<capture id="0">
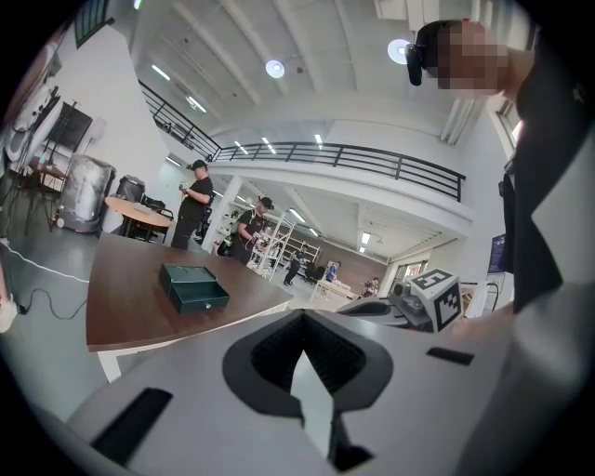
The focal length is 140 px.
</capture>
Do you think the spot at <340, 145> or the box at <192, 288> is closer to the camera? The box at <192, 288>
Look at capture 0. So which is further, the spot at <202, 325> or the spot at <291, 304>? The spot at <291, 304>
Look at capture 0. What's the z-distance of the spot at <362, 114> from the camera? 2.75 metres
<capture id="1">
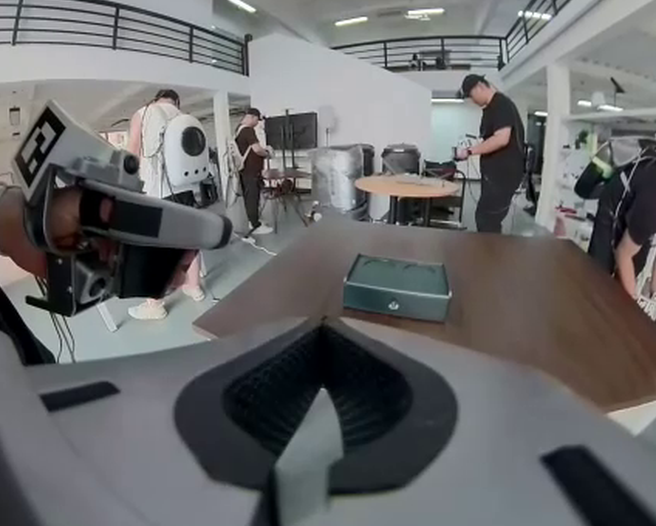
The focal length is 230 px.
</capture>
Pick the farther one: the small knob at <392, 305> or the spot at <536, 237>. The spot at <536, 237>
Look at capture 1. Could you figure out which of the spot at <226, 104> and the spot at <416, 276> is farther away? The spot at <226, 104>
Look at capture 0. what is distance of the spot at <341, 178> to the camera 2.34 metres
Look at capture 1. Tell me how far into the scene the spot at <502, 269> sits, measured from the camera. 0.66 metres
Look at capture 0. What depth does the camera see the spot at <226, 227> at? 3.59 metres
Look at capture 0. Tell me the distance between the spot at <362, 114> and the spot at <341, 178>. 2.35 metres
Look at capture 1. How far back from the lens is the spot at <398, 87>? 3.18 metres
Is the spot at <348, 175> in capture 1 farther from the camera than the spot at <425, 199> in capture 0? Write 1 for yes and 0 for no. 1
